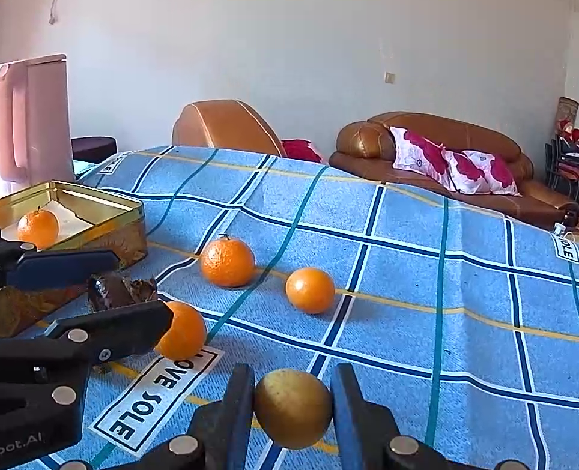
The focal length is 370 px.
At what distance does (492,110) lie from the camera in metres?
3.085

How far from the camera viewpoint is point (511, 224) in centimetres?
36.4

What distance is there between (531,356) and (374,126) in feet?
8.350

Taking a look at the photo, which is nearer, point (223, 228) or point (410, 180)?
point (223, 228)

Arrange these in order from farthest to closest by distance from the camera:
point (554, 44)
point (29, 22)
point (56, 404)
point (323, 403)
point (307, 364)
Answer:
point (554, 44) > point (29, 22) > point (307, 364) > point (323, 403) > point (56, 404)

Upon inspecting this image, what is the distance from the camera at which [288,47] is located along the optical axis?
242.2 centimetres

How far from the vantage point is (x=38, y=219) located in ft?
1.042

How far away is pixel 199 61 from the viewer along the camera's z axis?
7.505 ft

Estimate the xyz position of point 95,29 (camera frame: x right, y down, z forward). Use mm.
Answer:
(-1281, -1429, 1947)

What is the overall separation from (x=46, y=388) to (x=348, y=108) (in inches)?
114.40

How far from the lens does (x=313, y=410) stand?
0.101 m

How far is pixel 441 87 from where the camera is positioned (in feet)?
9.397

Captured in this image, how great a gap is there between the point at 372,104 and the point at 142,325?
2.951 meters

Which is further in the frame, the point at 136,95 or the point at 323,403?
the point at 136,95

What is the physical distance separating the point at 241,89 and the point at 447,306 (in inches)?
97.65

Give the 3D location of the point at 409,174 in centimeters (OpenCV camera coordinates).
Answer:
(76.1, -39.8, 224.3)

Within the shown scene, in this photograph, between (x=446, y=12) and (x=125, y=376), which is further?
(x=446, y=12)

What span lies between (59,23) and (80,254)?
8.731ft

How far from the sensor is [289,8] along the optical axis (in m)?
2.291

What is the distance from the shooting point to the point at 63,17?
1819 millimetres

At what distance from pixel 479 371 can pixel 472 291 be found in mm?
104

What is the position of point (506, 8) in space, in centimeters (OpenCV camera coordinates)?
(212.0, -234.4, 269.8)

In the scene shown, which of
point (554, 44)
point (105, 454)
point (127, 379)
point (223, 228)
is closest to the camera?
point (105, 454)
